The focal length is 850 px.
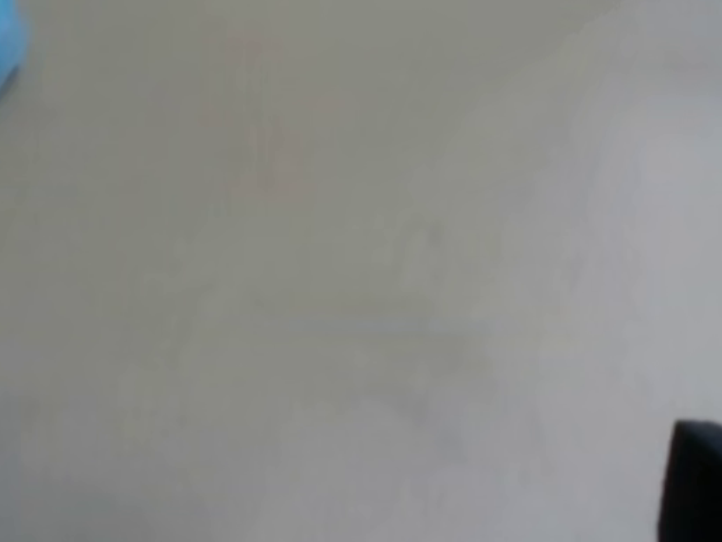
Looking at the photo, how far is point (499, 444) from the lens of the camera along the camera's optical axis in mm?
398

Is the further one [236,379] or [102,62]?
[102,62]

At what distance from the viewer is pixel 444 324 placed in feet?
1.424

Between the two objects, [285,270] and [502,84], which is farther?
[502,84]

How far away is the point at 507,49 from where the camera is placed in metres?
0.559

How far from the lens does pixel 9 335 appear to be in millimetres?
409

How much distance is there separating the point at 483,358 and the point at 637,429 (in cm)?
8.1

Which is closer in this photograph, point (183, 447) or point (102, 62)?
point (183, 447)

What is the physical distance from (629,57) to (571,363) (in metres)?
0.242

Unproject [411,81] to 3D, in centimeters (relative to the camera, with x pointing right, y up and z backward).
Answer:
(3.1, 11.7, -53.4)

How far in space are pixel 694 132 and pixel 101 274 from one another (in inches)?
14.19

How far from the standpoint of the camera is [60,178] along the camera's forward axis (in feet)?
1.529

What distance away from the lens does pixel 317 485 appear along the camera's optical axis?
379mm

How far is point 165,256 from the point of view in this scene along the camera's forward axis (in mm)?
443

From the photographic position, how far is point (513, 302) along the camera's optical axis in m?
0.446

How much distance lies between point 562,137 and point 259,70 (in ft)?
0.615

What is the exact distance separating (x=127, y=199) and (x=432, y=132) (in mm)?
179

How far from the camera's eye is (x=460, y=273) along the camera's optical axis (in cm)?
45.3

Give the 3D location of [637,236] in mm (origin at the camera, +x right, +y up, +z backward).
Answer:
(155, 19, -478)

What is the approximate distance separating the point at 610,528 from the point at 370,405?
0.122m

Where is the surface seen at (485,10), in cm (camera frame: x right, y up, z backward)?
(8.3, 17.4, -58.0)
